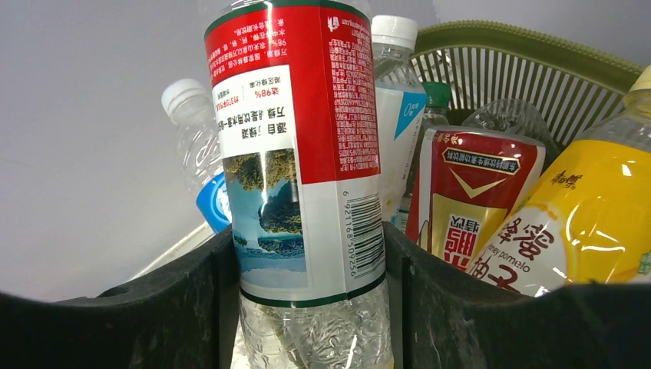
**If the arm picks up objects in order from the right of the image to the left, which does it grab first, the blue label at column 414, row 100 or the yellow bottle at column 573, row 236?**
the yellow bottle

**After rotating the photo 90 degrees clockwise, is the yellow bottle at column 573, row 236 lower or higher than the blue label at column 414, row 100?**
lower

**In pixel coordinates where y counts downward from the top row, which of the blue label at column 414, row 100 or the yellow bottle at column 573, row 236 has the larger y value?**
the yellow bottle

**Suppose a radar at the camera lens pinged once. Would the echo off the blue label at column 414, row 100 arrive after the echo off the yellow bottle at column 573, row 236?**
yes

**If the yellow bottle at column 573, row 236 and the blue label at column 414, row 100 were slid sideways until both sat on one line of sight from the camera, which would be hidden behind the other, the yellow bottle at column 573, row 236 or the blue label at column 414, row 100?**
the blue label

